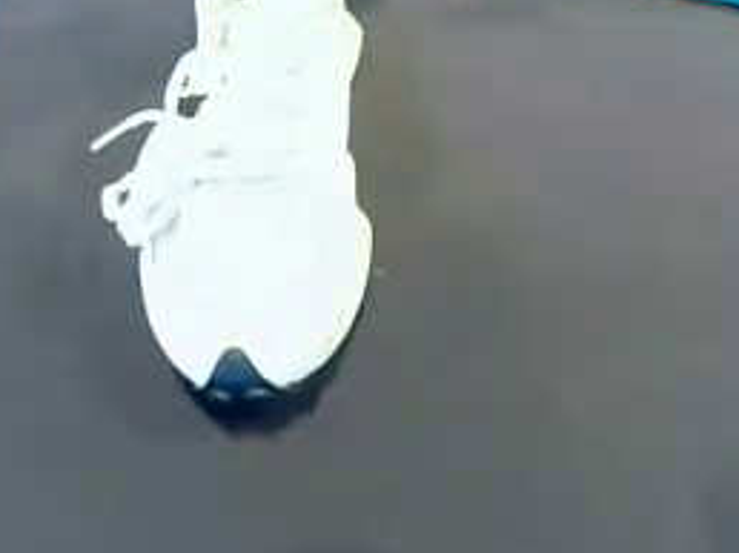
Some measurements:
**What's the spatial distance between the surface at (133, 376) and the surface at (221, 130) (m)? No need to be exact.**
0.12m

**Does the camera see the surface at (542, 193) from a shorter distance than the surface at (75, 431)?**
Nope.

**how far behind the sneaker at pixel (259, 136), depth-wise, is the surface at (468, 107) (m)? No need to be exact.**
Around 0.12m, I think.

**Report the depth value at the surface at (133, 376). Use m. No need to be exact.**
About 0.27m.

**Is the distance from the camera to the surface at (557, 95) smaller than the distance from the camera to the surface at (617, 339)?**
Nope.

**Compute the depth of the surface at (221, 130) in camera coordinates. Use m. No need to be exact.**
0.25m or so.

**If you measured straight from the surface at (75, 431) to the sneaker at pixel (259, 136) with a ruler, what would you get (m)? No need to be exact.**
approx 0.16m

